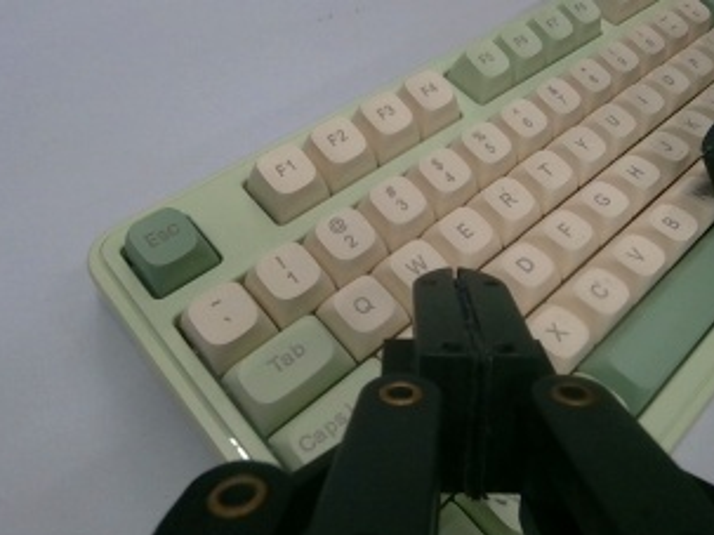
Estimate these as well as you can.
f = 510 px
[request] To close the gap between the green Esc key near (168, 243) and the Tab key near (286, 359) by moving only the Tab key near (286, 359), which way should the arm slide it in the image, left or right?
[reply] Left
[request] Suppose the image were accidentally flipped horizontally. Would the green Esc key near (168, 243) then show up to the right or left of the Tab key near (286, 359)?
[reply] Right
